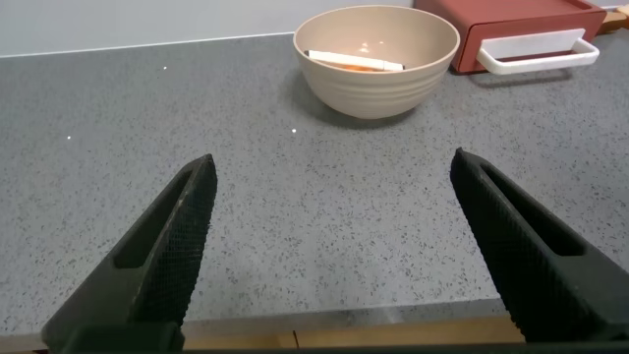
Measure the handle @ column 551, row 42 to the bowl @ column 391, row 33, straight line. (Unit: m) 0.231 m
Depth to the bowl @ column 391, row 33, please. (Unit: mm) 461 mm
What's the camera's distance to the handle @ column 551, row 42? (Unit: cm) 45.5 cm
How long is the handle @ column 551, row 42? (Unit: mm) 156 mm
